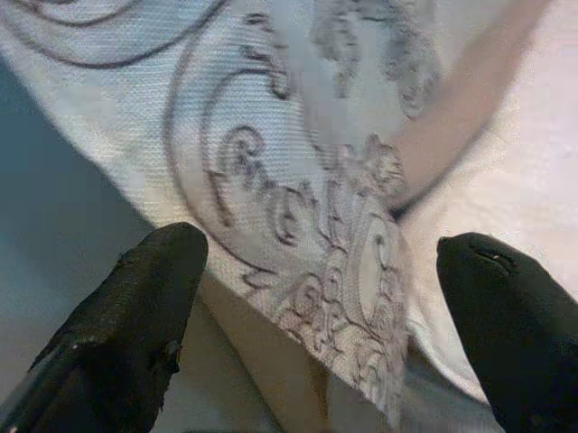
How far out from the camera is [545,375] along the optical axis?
0.209ft

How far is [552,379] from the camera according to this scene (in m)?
0.063

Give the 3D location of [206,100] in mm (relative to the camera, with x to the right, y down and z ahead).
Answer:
(-37, -50, 155)

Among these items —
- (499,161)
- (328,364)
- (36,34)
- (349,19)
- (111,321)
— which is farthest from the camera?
(499,161)

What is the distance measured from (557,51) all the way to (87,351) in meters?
0.720

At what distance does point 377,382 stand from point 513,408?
18.1 centimetres

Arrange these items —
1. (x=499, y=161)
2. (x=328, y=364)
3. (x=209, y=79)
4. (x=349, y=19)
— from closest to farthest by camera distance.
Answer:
(x=209, y=79), (x=328, y=364), (x=349, y=19), (x=499, y=161)

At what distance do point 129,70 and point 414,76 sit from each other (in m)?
0.286

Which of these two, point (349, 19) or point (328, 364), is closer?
point (328, 364)

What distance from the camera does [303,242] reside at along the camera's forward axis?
0.631 ft

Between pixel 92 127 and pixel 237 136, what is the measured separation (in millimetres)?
57

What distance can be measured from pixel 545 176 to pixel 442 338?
8.37 inches

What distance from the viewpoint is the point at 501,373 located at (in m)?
0.073

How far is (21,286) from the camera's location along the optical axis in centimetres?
27.6

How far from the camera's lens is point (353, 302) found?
0.743 ft

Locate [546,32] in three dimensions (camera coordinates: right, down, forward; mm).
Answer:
(419, -306, 599)

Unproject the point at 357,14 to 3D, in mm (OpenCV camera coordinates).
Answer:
(48, -149, 266)

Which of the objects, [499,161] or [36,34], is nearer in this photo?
[36,34]

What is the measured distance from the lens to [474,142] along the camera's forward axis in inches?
16.79

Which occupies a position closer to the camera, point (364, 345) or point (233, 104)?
point (233, 104)

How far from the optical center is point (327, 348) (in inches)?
7.93

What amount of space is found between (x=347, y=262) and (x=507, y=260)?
14.8cm

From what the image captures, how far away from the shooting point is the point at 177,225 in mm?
100
